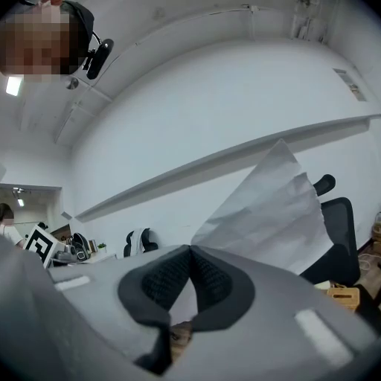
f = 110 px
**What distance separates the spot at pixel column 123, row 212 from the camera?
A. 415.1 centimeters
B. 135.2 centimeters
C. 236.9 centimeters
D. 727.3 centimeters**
B.

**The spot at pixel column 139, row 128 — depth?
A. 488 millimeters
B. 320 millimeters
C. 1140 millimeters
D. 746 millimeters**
C.

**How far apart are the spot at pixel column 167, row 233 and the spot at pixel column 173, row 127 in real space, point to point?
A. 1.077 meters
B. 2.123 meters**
A.

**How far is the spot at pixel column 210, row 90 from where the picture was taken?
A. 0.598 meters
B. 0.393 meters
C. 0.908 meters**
C.

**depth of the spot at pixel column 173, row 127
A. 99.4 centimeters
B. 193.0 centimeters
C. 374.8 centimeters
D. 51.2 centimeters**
A.

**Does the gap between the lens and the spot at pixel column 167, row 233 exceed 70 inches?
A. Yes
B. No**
B.

